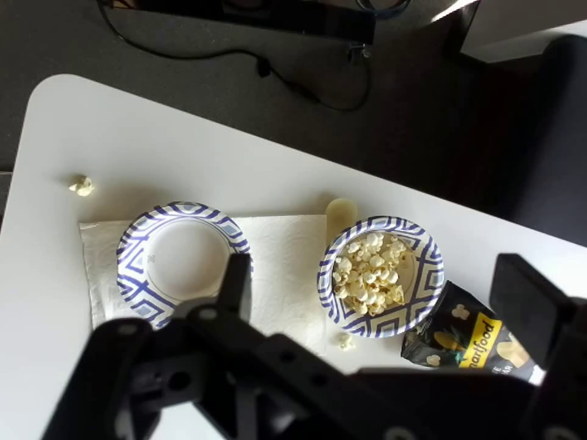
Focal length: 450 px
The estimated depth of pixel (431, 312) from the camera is 54.3 centimetres.
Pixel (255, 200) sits 51.7 centimetres from the camera.
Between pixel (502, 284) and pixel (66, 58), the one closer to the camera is pixel (502, 284).
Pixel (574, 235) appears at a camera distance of 91.7 centimetres.
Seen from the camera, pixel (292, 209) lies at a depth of 52.4 centimetres.
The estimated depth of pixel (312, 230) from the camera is 52.8 centimetres.
